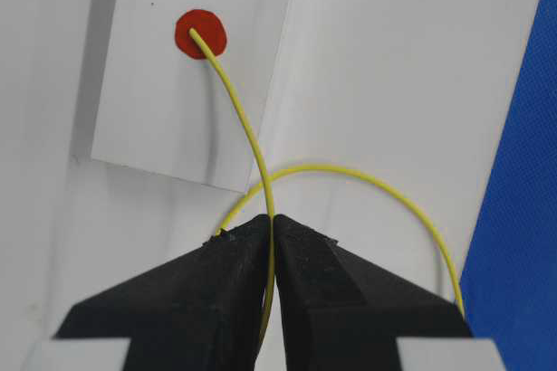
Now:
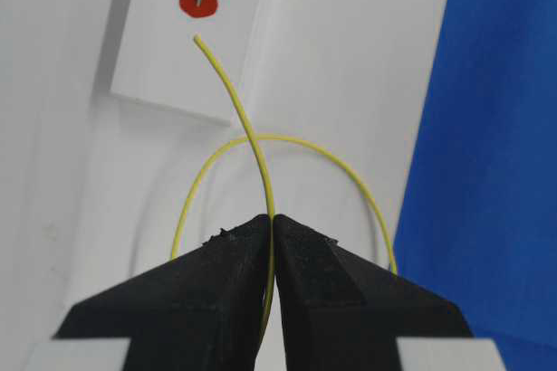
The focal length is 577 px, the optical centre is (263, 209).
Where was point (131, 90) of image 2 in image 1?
[117, 156]
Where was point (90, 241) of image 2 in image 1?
hidden
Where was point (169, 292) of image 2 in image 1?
on the gripper
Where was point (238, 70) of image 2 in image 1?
[256, 127]
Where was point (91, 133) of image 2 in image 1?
[71, 201]
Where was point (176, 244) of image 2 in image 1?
hidden
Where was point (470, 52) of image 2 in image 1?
out of view
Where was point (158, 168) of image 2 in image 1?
[156, 242]
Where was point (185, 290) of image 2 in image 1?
on the gripper
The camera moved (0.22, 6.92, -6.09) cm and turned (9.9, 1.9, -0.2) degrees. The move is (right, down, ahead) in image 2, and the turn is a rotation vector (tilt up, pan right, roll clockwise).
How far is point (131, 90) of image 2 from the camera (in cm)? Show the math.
Match in image 1: (117, 156)
Lens distortion: small
With the camera's turn undone = (117, 156) rotated by (-9.9, -1.9, 0.2) degrees = (97, 255)
Disparity in y = 255 − 90 = 165 px
Pixels from centre = 255 − 209 = 46 px
Depth = (focal length × move down − pixels from centre × move ahead) ÷ disparity = (577 × 6.92 − 46 × (-6.09)) ÷ 165 = (3992.84 − (-280.14)) ÷ 165 = 4272.98 ÷ 165 = 25.9 cm
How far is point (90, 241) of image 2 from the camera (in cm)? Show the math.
Match in image 1: hidden, so can't triangulate
Depth ≈ 27.0 cm
